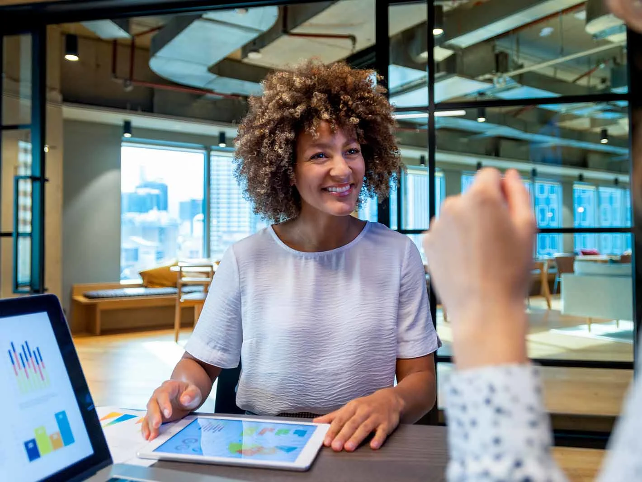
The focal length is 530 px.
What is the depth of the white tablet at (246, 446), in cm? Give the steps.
Edge pixels: (158, 435), (321, 447)
True size ≈ 26.5 cm
Size in pixels = √((321 - 158)² + (447 - 435)²) = 163 px
Distance = focal length × true size / size in pixels = 530 × 26.5 / 163 = 86.2 cm
